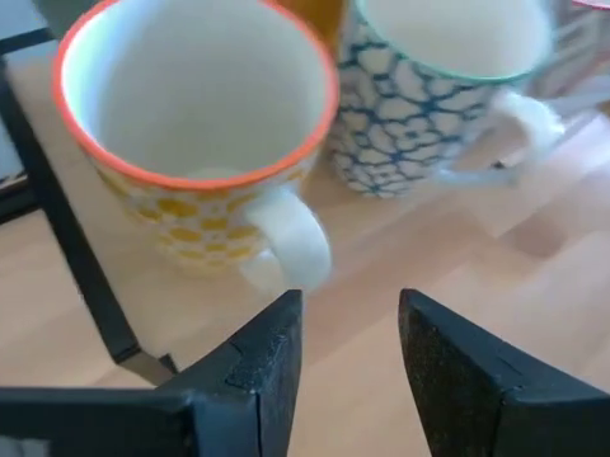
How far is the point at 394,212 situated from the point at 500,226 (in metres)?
0.243

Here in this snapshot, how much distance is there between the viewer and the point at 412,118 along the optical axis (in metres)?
0.169

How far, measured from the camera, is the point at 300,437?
1.042ft

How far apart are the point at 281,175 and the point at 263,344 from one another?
6.4 cm

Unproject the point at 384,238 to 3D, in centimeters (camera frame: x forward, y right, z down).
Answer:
(40.3, 7.8, 0.9)

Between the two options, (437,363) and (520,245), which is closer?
(437,363)

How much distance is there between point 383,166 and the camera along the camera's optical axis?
20.6 cm

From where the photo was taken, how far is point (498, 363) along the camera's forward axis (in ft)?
0.214

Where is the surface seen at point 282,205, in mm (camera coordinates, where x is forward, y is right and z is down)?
(132, -7, -8)

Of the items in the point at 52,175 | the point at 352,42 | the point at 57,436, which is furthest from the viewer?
the point at 52,175

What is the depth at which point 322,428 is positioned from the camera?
32.3 centimetres

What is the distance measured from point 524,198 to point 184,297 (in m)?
0.398

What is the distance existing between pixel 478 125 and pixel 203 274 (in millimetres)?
143

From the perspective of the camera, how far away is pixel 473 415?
0.217ft

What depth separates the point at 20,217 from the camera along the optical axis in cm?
35.8

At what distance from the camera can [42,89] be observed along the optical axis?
0.241 metres

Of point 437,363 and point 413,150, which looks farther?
point 413,150

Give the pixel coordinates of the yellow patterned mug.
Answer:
(196, 132)
